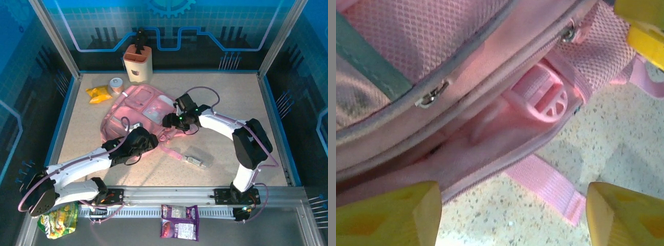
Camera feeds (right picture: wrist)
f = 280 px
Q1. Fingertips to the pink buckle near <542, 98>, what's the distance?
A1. Close to 8.4 cm.

